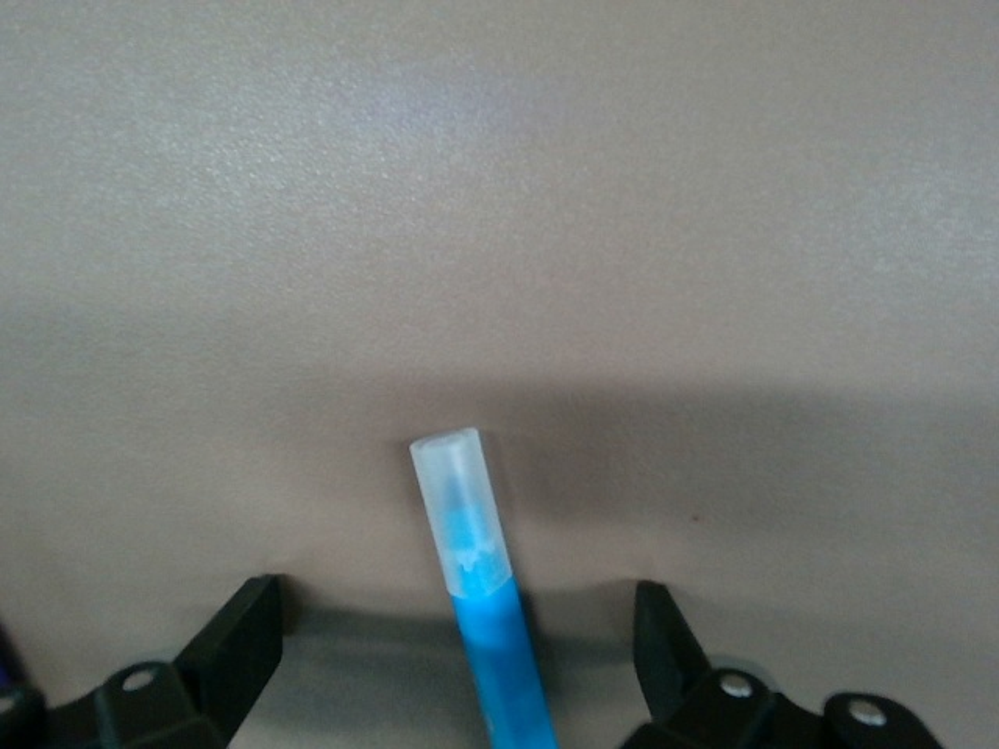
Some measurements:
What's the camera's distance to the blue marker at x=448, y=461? 13.6 cm.
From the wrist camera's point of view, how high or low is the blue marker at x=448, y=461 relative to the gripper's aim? Up: 4.4 cm.
